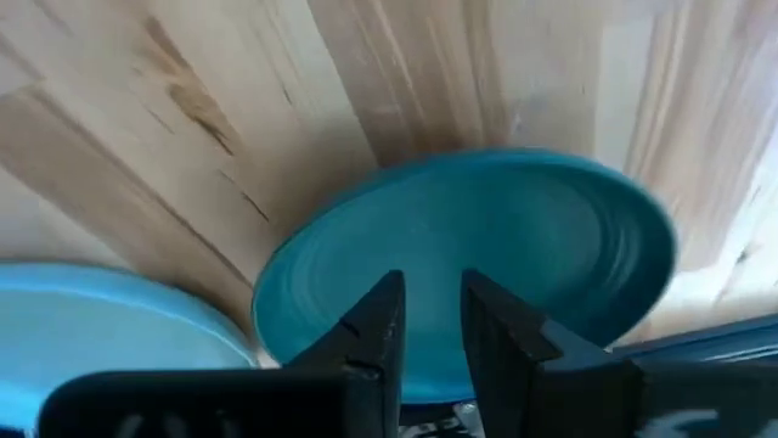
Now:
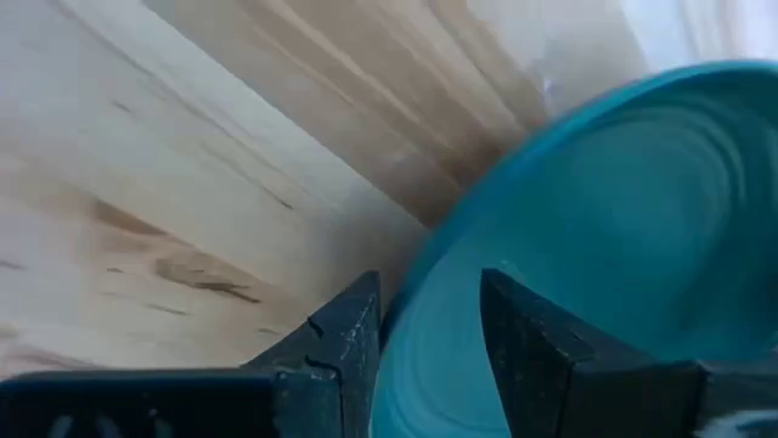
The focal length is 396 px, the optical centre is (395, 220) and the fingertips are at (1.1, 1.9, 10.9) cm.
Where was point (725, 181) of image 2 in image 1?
[597, 244]
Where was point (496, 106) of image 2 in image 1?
[473, 112]
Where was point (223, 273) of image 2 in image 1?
[215, 118]
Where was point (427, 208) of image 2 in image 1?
[385, 154]
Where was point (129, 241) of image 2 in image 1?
[160, 58]
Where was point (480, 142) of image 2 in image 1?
[447, 131]
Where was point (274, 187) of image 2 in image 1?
[285, 79]
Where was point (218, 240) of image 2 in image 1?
[225, 93]
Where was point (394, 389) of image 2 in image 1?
[295, 264]
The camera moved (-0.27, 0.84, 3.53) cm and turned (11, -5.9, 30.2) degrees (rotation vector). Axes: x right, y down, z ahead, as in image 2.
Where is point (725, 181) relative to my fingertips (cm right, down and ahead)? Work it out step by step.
Same point in image 1: (597, 244)
Lens distortion: small
Corrected for the turn = (597, 244) rotated by (-11, 5.9, -30.2) degrees = (654, 198)
Shift in x = 654 - 725 = -71 px
Pixels from centre = 654 - 395 = 259 px
Depth = (focal length * move right - pixels from centre * move ahead) / shift = (396 * (-0.27) - 259 * 3.53) / (-71) = (-106.92 - 914.27) / (-71) = -1021.19 / (-71) = 14.4 cm
Right of the camera ≈ 12.2 cm
Down from the camera ≈ -1.4 cm
From the fingertips = (right, down, depth) - fingertips = (12.2, -1.4, 14.4) - (1.1, 1.9, 10.9) = (11.1, -3.3, 3.5) cm
If I closed now, would that point be between the fingertips? no
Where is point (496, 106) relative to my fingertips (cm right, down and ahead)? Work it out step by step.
Same point in image 1: (473, 112)
Lens distortion: small
Corrected for the turn = (473, 112) rotated by (-11, 5.9, -30.2) degrees = (466, 152)
Shift in y = 152 - 106 = 46 px
Pixels from centre = 152 - 220 = -68 px
Depth = (focal length * move down - pixels from centre * move ahead) / shift = (396 * 0.84 - (-68) * 3.53) / 46 = (332.64 - (-240.04)) / 46 = 572.68 / 46 = 12.4 cm
Right of the camera = (x - centre x) * depth / focal length = (496 - 395) * 12.4 / 396 = 3.2 cm
Down from the camera = (y - centre y) * depth / focal length = (106 - 220) * 12.4 / 396 = -3.6 cm
From the fingertips = (right, down, depth) - fingertips = (3.2, -3.6, 12.4) - (1.1, 1.9, 10.9) = (2.1, -5.5, 1.5) cm
If I closed now, would that point be between the fingertips? no
